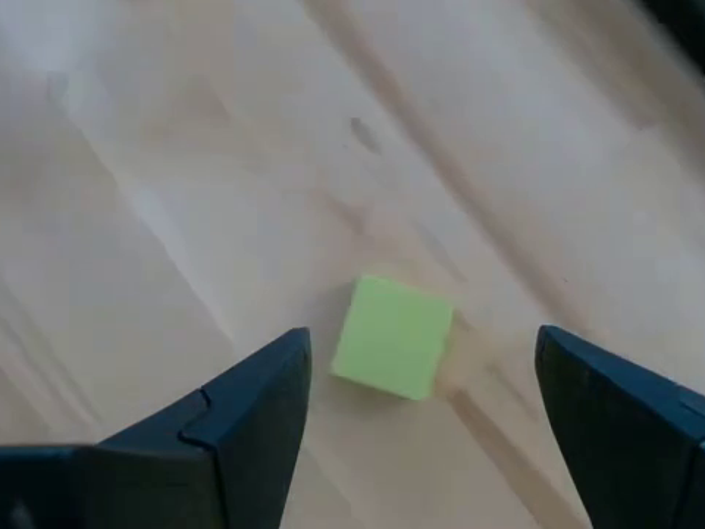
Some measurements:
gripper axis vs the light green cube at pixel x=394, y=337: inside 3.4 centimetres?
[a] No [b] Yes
b

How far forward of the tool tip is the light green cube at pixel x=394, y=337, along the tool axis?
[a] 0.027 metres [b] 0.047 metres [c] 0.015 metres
a

